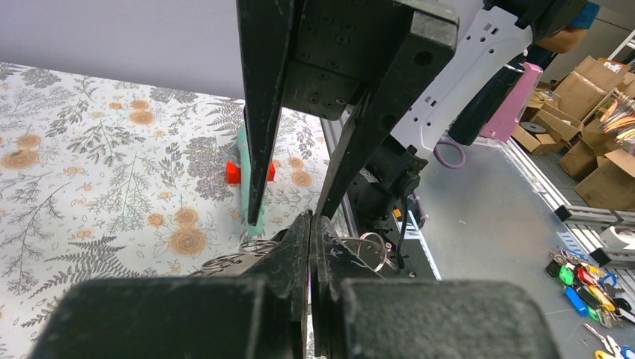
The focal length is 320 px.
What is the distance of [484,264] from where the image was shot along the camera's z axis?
53.9 centimetres

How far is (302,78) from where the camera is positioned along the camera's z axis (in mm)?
172

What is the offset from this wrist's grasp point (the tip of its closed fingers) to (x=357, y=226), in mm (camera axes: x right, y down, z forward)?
(64, 52, 367)

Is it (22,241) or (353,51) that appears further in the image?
(22,241)

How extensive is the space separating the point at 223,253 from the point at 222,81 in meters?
0.418

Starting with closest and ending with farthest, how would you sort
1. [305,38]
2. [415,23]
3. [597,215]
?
[415,23], [305,38], [597,215]

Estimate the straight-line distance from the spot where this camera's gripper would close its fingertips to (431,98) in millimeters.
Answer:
334

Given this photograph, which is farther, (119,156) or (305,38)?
(119,156)

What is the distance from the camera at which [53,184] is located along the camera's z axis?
0.427 metres

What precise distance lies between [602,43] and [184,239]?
4455mm

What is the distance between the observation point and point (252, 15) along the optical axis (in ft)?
0.390

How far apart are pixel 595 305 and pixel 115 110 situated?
2.902 ft

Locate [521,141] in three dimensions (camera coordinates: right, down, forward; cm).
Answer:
(182.9, -37.3, 288.3)

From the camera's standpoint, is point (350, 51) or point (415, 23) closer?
point (415, 23)

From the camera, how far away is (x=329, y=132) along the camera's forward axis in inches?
27.05

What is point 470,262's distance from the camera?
533mm

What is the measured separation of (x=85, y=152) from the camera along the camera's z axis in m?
0.480

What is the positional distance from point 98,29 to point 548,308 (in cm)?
90.9

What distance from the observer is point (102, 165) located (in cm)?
47.2

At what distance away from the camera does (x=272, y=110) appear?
0.146 metres

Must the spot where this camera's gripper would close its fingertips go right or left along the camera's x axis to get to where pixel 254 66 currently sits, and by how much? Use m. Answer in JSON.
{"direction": "left", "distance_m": 0.025}

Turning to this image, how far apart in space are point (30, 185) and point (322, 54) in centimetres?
47.0

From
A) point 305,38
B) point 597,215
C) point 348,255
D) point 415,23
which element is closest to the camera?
point 348,255

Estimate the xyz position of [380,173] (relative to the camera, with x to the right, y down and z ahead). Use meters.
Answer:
(0.087, -0.013, 0.460)

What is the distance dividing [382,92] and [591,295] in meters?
0.633

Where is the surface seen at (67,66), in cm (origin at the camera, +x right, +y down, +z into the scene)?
(-48.5, -22.5, 61.4)

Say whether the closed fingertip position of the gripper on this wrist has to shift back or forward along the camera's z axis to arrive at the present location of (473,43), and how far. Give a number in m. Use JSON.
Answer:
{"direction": "forward", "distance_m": 0.242}
